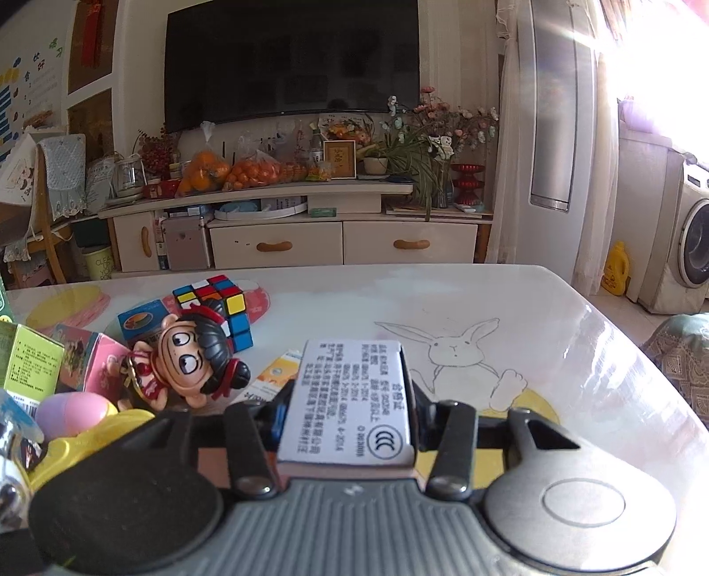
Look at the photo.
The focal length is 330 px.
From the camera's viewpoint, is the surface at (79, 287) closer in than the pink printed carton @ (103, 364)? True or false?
false
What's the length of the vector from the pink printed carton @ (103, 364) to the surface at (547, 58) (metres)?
1.441 m
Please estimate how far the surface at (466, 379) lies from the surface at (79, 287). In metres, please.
0.540 m
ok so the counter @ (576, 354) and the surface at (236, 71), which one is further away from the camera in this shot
the surface at (236, 71)
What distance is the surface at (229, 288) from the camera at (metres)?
0.243 m
